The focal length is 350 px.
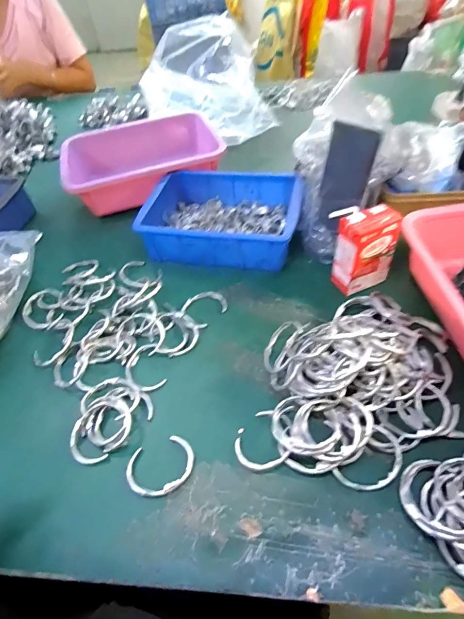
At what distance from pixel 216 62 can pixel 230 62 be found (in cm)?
3.9

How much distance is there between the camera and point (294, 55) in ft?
7.685

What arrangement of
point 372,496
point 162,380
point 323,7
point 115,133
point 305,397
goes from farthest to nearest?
point 323,7 > point 115,133 > point 162,380 > point 305,397 > point 372,496

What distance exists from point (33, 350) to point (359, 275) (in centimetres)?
45.8

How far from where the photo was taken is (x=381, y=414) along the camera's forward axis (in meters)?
0.375

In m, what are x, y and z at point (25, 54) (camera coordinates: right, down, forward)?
(-0.640, -0.790, 1.102)

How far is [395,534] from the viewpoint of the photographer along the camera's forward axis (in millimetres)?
317

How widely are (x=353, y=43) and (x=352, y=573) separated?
104.15 inches

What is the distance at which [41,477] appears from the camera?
0.377m

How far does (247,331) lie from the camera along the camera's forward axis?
0.479 metres

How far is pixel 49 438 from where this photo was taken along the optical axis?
39.7 cm

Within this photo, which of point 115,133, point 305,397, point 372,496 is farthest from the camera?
point 115,133

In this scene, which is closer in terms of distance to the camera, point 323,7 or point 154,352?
point 154,352

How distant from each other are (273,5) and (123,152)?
7.001 ft

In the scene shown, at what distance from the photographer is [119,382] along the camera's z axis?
432 millimetres

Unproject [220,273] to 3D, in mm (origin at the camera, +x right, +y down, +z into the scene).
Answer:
(-19, -57, 563)

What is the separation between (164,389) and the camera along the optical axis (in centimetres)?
43.1

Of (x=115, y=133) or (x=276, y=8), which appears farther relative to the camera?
(x=276, y=8)

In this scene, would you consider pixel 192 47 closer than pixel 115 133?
No

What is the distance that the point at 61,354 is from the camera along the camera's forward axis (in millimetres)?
465

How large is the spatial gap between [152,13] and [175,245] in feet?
8.224

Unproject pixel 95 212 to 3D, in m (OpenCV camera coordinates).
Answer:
(-0.259, -0.184, 0.675)

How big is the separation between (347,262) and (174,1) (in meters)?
2.586
